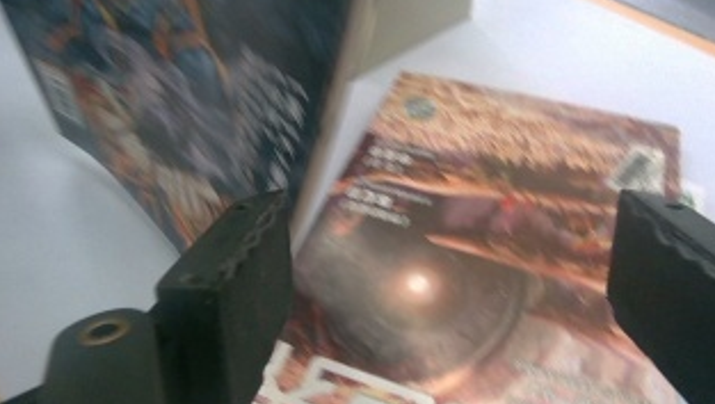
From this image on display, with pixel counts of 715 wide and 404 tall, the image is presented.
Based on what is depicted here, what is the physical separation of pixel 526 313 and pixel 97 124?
0.249 m

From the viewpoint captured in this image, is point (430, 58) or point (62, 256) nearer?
point (62, 256)

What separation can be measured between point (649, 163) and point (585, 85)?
4.12 inches

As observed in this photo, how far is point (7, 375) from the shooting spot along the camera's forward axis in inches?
10.17

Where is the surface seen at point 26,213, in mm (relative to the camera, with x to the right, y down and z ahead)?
(-202, 7, 324)

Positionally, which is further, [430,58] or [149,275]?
[430,58]

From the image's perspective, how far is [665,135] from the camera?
0.288 metres

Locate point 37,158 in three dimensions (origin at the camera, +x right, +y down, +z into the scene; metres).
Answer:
(-0.213, -0.029, 0.353)

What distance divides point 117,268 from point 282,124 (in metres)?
0.175

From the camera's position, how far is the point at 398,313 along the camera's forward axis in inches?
9.17

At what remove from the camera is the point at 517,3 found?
17.11 inches

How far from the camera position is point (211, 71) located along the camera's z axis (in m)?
0.188

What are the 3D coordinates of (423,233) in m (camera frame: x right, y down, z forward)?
(0.035, 0.017, 0.259)

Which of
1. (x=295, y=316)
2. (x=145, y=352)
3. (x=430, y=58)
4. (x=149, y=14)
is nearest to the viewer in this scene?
(x=145, y=352)

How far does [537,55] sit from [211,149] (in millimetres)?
286

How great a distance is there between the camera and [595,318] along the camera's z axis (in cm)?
22.1

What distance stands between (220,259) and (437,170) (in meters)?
0.222

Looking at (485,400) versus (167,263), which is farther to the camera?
(167,263)

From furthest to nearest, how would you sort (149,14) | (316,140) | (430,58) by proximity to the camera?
(430,58) > (149,14) > (316,140)

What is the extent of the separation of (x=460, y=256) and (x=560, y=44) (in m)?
0.243

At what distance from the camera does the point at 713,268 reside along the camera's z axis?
6.7 centimetres

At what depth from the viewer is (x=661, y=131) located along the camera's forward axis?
290mm

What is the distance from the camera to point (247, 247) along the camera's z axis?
0.264 ft
